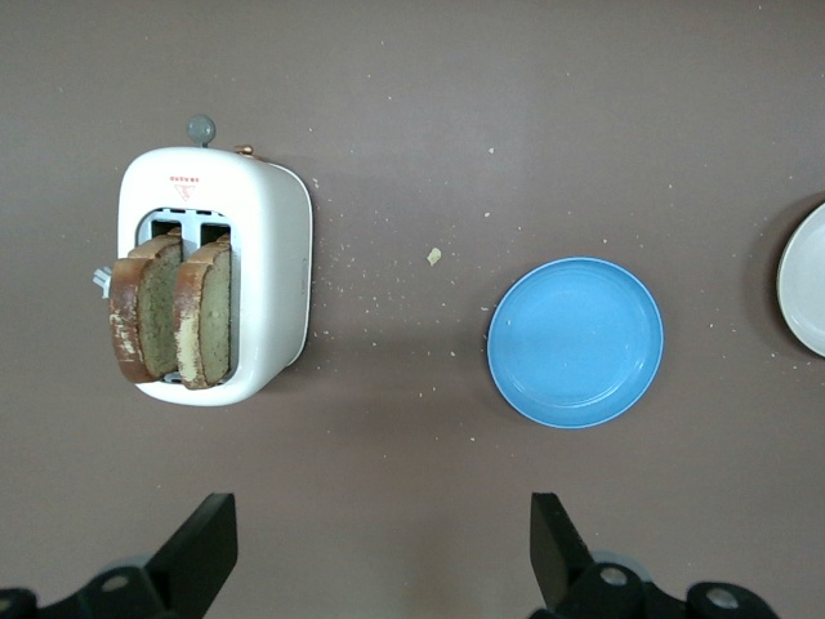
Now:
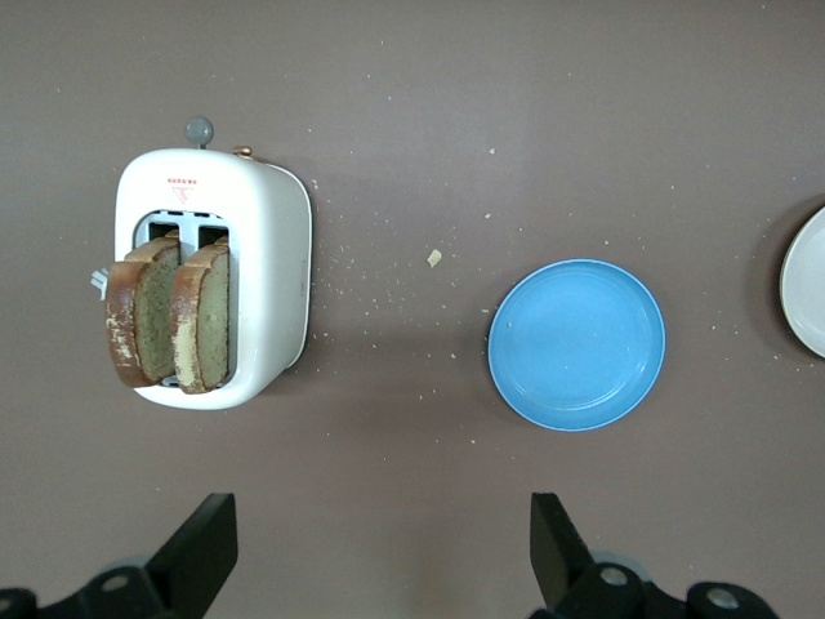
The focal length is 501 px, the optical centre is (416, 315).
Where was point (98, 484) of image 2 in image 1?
[100, 481]
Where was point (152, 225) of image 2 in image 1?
[155, 222]
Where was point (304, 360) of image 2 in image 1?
[305, 358]
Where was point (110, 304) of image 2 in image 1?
[113, 301]
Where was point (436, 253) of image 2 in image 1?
[436, 251]
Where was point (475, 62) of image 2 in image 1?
[474, 62]
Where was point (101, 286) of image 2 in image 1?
[103, 285]
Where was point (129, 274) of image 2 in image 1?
[132, 270]
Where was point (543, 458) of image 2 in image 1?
[542, 455]
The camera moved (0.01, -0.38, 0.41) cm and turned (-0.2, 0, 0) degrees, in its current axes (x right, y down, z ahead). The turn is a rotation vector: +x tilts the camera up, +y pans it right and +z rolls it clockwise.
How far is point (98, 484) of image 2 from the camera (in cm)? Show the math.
In image 1: (100, 481)
Lens distortion: small
Corrected for the turn = (100, 481) rotated by (0.2, 0, 0) degrees = (100, 479)
Shift in y = 479 - 484 = -5 px, too small to triangulate
Estimated depth: about 62.5 cm
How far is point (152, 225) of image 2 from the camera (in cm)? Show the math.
In image 1: (155, 222)
Lens distortion: small
Corrected for the turn = (155, 222) rotated by (0.2, 0, 0) degrees = (155, 220)
Shift in y = 220 - 225 = -5 px, too small to triangulate
Estimated depth: about 41.4 cm
